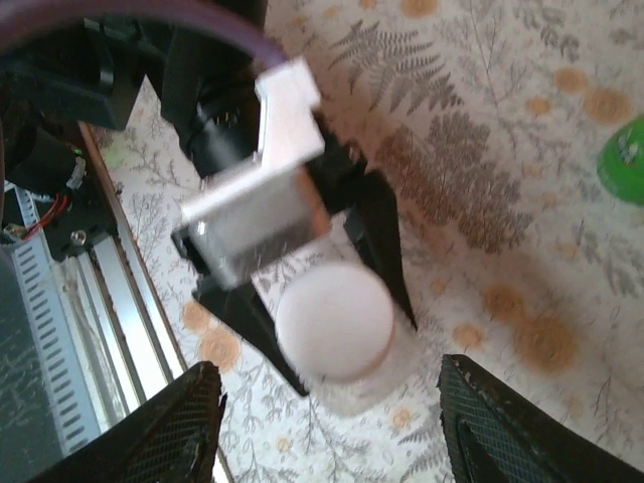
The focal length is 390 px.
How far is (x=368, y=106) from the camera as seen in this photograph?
391mm

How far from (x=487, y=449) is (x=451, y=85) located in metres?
0.38

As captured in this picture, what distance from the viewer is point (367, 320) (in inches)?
4.92

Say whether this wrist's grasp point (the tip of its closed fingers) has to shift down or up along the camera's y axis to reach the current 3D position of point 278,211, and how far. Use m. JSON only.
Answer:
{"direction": "up", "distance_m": 0.042}

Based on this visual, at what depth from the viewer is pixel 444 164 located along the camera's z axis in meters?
0.36

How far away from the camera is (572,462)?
0.05m

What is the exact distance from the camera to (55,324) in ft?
1.24

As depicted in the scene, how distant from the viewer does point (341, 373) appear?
4.76 inches

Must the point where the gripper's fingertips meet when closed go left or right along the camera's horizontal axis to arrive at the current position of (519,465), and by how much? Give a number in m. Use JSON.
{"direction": "right", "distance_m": 0.028}

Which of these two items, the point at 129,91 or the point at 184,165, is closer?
the point at 129,91

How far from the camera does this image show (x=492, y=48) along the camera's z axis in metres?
0.38

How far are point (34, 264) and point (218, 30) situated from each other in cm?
40.6

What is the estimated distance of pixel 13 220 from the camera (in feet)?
1.41

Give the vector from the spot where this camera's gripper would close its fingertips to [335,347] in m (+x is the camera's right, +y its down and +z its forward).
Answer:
(0.002, 0.000, 0.027)

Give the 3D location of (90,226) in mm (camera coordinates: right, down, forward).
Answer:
(-238, -19, 397)

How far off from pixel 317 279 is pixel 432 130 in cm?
28.6

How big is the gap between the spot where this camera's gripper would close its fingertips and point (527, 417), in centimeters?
4.6

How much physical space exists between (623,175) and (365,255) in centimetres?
22.7

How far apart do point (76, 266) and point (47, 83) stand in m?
0.26

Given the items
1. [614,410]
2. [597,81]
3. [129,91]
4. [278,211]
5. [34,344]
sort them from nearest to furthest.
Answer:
[278,211] → [129,91] → [614,410] → [597,81] → [34,344]

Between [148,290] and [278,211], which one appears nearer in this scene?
[278,211]

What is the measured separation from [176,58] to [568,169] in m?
0.32

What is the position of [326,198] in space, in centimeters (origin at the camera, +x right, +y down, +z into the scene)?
(0.1, -2.2, 18.4)

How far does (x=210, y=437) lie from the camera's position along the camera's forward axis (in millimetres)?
85

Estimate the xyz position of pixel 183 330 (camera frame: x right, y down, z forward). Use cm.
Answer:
(-12.7, 7.7, 35.5)

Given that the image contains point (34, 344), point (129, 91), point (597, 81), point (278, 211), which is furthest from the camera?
point (34, 344)

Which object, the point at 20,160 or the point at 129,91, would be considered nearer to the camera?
the point at 129,91
